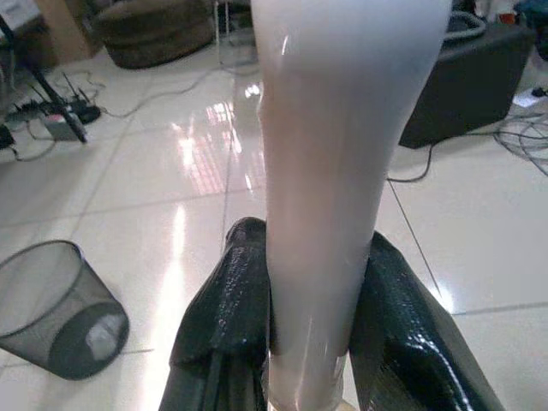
Q: What is the depth value of pixel (88, 384)? Round it.
A: 76 centimetres
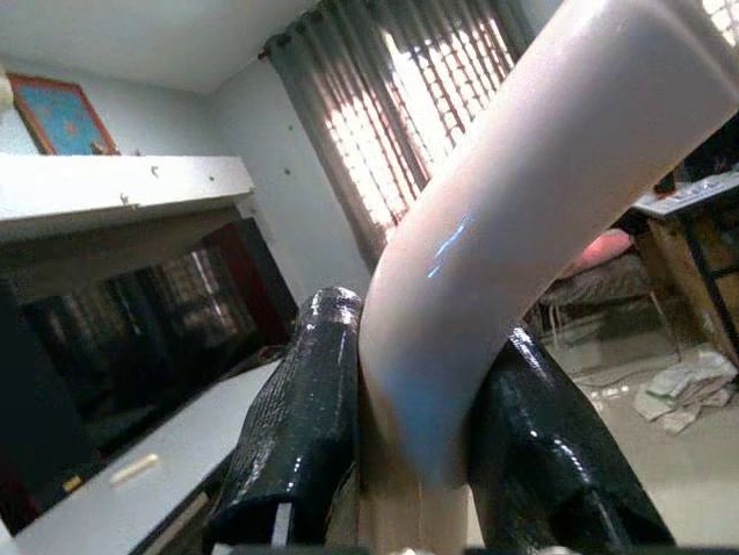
Q: What is the depth value of pixel (617, 193)? Round it.
A: 6 centimetres
